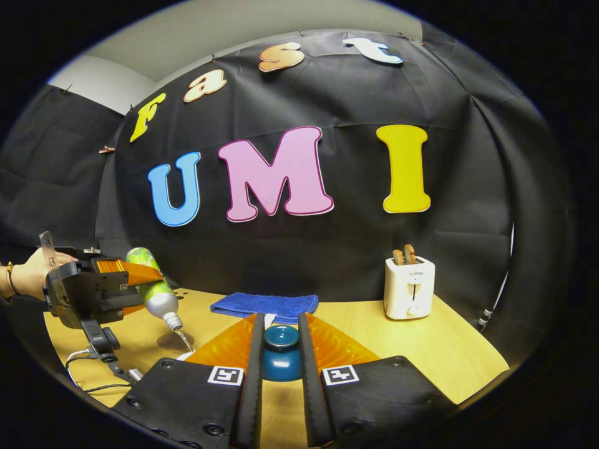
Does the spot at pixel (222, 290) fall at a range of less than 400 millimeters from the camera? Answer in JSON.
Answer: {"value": false}
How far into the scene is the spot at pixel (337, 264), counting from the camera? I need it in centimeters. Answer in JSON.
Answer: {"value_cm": 62.3}
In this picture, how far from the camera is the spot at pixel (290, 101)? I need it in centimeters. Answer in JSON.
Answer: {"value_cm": 60.7}
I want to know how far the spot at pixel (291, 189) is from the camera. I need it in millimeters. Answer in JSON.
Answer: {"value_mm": 622}
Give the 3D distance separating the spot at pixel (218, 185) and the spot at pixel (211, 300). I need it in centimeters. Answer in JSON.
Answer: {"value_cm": 52.3}
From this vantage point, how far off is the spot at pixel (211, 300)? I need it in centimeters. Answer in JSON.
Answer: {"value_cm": 70.7}
